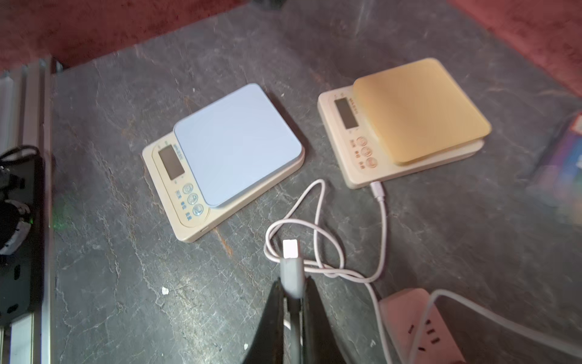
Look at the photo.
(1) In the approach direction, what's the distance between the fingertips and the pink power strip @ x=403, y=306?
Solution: 54mm
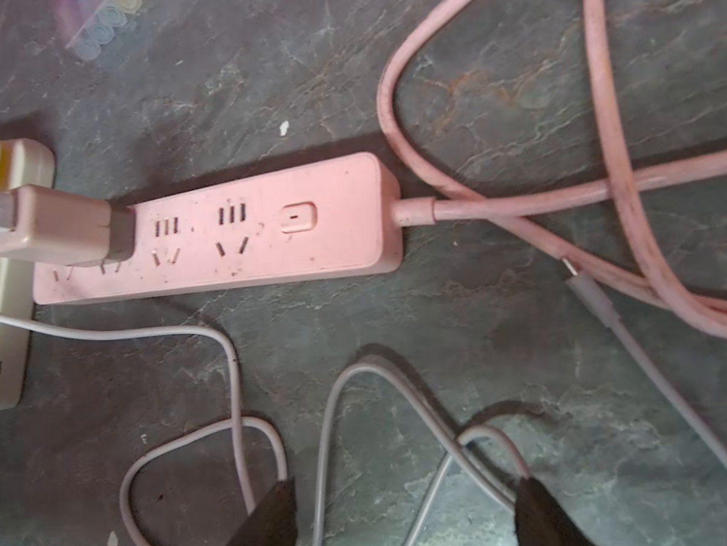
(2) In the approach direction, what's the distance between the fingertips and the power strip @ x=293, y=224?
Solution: 97mm
